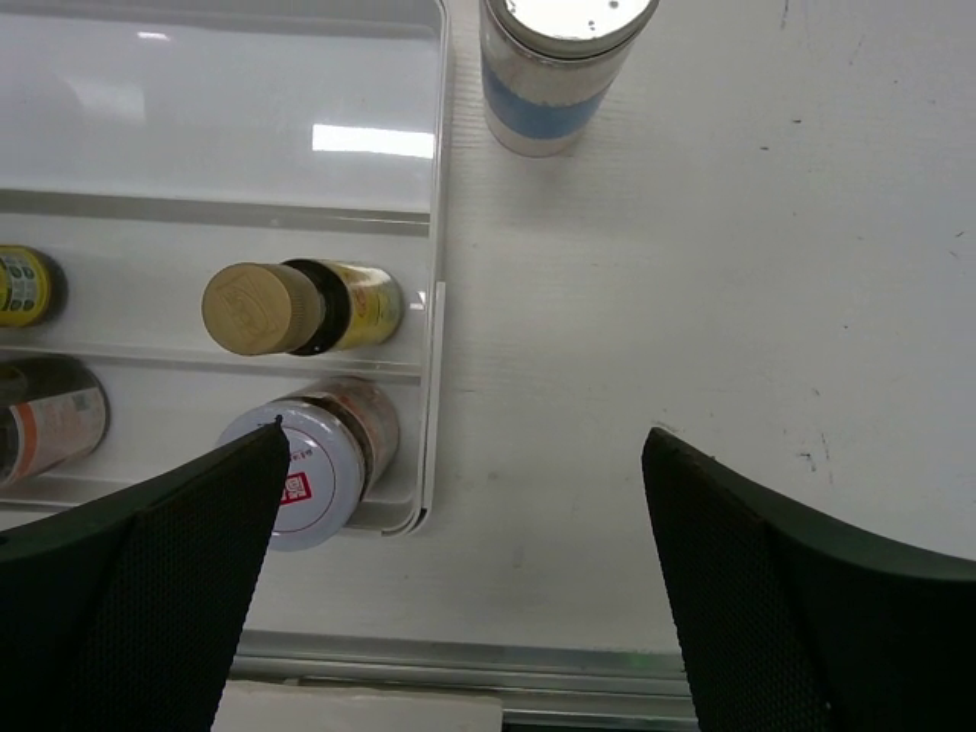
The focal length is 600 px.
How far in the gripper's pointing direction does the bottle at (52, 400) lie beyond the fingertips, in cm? 9.4cm
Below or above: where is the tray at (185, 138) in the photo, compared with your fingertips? above
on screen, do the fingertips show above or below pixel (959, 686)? above
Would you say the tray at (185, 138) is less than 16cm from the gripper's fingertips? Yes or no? no
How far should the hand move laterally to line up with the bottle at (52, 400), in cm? left: 21.2cm
